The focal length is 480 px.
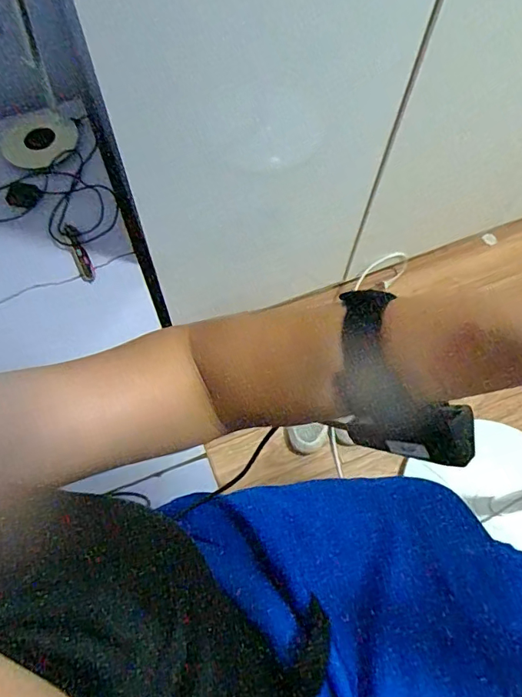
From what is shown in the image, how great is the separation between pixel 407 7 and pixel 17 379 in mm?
656

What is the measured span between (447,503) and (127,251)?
2.156 ft

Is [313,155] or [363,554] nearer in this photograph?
[363,554]

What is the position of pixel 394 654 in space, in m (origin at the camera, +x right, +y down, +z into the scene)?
(0.137, 0.317, 0.525)

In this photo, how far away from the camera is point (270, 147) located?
84.1 cm

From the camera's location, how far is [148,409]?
0.30 m

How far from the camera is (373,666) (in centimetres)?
50.9

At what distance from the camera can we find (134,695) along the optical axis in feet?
0.88

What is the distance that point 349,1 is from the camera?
0.59 meters

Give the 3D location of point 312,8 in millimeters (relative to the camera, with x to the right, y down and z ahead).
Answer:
(64, -426, 586)

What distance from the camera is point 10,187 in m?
0.90

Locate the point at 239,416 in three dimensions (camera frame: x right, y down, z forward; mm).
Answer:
(-15, 44, 316)

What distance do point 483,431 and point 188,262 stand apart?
75.7 centimetres

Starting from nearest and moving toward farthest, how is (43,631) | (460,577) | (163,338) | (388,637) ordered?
(43,631)
(163,338)
(388,637)
(460,577)

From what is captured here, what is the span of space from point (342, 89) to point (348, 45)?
0.267ft

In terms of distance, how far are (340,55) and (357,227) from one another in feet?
1.35

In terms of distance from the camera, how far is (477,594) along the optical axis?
22.83 inches

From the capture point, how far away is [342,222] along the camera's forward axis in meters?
1.01

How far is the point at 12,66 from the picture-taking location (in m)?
0.86

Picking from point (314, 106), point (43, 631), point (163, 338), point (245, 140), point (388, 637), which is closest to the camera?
point (43, 631)

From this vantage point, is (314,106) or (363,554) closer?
(363,554)

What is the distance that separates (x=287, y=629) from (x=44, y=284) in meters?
0.69
